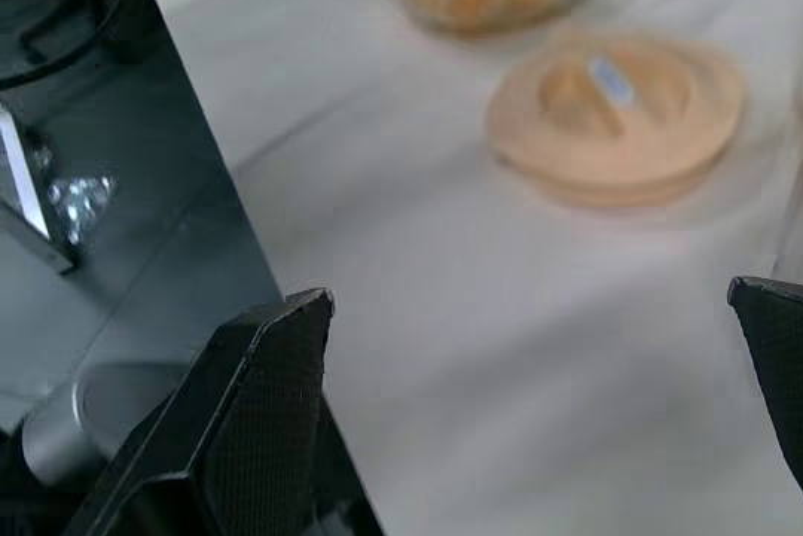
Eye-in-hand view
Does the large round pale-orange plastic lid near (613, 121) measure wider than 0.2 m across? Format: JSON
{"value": false}

